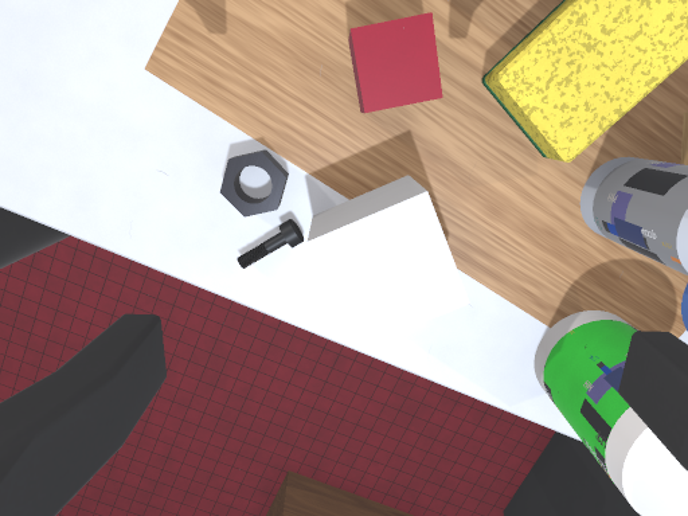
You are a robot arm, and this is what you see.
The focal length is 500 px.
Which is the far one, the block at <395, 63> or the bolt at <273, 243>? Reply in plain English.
The bolt, it's more distant.

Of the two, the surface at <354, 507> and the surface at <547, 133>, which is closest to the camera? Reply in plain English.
That's the surface at <547, 133>.

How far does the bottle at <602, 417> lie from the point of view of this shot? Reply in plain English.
It's about 241 mm away.

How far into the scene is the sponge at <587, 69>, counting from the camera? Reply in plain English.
It's about 241 mm away.

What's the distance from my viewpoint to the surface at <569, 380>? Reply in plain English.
The camera is 275 mm from the surface at <569, 380>.

